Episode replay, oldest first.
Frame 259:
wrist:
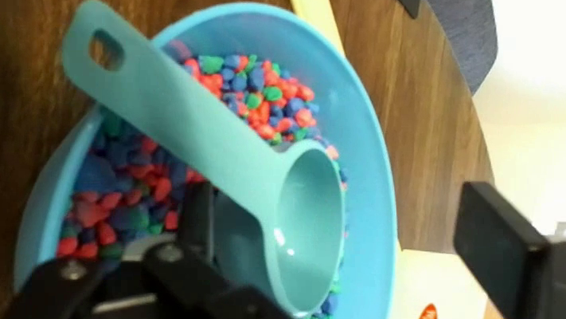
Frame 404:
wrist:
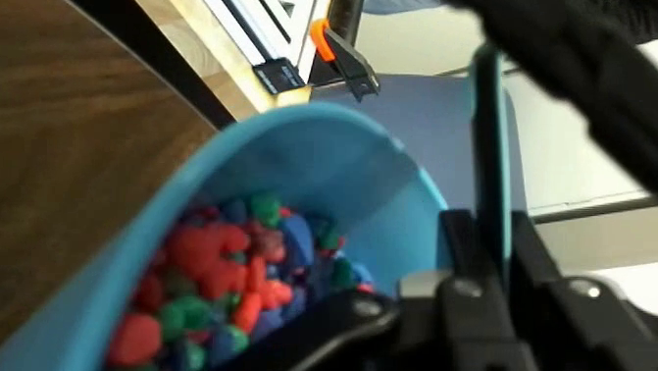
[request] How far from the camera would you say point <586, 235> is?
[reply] I'd estimate 182.8 centimetres.
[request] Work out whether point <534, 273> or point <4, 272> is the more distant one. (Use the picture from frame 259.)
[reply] I think point <4, 272>.
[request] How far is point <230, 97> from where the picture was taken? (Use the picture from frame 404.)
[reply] Maybe 65.2 centimetres.
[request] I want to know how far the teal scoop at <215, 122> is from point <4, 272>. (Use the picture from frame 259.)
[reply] Around 8.6 centimetres.
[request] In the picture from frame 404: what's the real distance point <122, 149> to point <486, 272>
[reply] That's roughly 9.6 centimetres.
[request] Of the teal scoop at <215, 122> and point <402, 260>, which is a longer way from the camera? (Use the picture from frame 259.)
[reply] Point <402, 260> is further.
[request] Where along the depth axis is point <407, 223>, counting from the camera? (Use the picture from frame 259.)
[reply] About 43.2 centimetres.
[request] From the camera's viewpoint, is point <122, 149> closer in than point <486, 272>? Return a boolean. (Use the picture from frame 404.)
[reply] false
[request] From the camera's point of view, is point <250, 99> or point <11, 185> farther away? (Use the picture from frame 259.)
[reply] point <250, 99>
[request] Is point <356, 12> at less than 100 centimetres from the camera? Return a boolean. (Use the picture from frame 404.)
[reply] true
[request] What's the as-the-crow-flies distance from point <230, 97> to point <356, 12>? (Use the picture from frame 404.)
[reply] approx 22.9 centimetres
